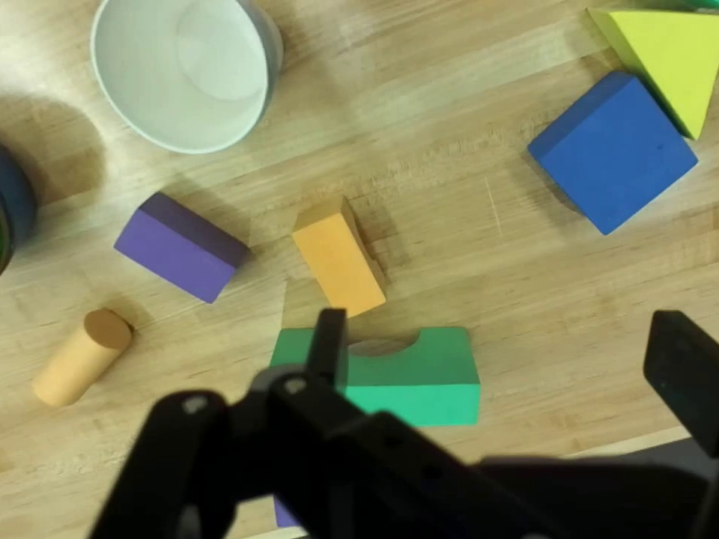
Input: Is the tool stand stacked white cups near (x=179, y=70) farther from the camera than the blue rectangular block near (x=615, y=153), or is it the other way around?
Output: blue rectangular block
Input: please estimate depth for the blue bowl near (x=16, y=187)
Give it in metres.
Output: 0.381
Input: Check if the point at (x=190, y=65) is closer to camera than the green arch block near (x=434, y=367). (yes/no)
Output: Yes
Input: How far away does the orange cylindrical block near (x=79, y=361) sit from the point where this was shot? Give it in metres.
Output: 0.423
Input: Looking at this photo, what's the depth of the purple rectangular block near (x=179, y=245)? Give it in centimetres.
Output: 37.9
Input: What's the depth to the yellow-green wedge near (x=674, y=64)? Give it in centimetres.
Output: 31.2
